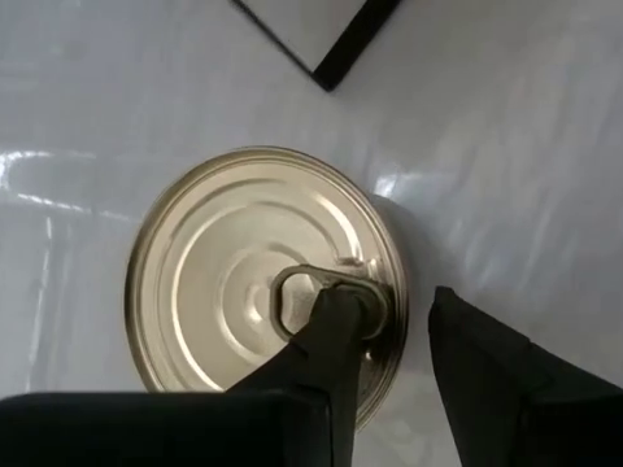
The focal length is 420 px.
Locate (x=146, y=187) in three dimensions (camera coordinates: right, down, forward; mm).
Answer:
(-67, -19, 181)

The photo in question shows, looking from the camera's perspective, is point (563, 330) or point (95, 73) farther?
point (95, 73)

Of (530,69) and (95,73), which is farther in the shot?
(95,73)

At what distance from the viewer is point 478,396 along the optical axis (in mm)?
69

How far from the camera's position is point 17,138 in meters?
0.207

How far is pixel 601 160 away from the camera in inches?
4.67

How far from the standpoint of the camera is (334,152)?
15.1cm

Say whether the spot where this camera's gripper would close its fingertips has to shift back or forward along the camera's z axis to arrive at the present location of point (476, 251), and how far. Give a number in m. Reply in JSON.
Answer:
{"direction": "forward", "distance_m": 0.024}

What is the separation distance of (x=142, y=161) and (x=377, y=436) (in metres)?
0.142

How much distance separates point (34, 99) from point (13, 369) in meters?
0.122

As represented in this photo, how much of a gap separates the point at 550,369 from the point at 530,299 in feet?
0.238

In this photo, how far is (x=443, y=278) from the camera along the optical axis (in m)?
0.136

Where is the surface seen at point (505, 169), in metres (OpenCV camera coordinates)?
(0.062, -0.021, 0.129)

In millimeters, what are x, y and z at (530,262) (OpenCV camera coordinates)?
(69, 9, 126)

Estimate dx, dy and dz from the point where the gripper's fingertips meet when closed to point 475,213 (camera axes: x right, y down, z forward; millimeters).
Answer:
(32, -27, 25)

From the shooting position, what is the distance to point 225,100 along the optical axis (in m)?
0.169

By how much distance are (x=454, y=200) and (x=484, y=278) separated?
0.027 m

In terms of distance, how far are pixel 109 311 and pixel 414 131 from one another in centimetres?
14.5

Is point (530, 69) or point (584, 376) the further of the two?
point (530, 69)

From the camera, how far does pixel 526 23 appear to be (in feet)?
0.421

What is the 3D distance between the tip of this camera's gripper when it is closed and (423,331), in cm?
3.6

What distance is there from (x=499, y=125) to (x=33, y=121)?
7.94 inches

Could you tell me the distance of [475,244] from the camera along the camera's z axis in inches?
5.21

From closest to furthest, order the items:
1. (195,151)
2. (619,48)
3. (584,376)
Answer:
1. (584,376)
2. (619,48)
3. (195,151)

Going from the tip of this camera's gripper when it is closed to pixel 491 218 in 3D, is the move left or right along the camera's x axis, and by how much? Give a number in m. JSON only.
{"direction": "right", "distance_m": 0.037}

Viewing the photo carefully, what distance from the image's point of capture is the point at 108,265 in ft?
0.611

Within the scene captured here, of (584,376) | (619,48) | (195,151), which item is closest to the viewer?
(584,376)
